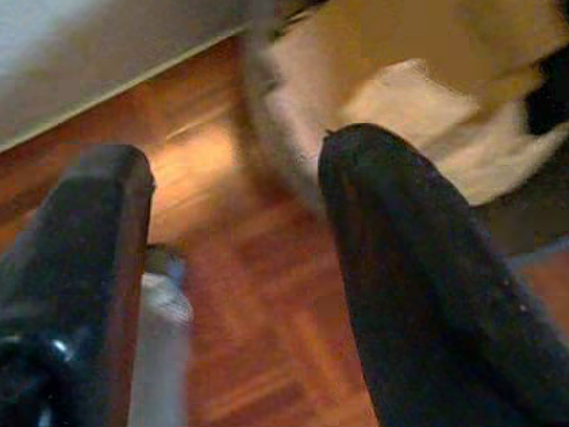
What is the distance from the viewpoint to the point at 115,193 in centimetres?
7.1

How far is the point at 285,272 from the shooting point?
650 mm

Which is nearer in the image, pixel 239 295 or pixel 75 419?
pixel 75 419

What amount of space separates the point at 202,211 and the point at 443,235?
23.04 inches

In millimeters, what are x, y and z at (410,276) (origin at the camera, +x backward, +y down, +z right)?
(-66, 7, 15)

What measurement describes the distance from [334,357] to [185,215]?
0.813 ft

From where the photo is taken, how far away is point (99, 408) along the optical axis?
0.061 metres

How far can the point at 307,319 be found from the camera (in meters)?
0.658

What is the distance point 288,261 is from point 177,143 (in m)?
0.189

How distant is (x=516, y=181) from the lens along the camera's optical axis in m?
0.462

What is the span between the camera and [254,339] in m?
0.654

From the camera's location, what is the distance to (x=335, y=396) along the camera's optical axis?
67.3 centimetres

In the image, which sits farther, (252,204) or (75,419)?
(252,204)

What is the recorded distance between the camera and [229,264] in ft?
2.119

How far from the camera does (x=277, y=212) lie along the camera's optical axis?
642 mm

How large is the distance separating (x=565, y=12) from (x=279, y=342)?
0.437 meters

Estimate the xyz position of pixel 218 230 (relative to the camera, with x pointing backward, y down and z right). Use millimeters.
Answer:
(-642, 20, -79)

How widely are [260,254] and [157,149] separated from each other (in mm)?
172

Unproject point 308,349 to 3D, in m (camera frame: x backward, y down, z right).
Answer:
(-0.662, 0.164, 0.028)

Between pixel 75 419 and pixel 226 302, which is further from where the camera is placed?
pixel 226 302

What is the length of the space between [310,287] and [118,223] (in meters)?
0.595
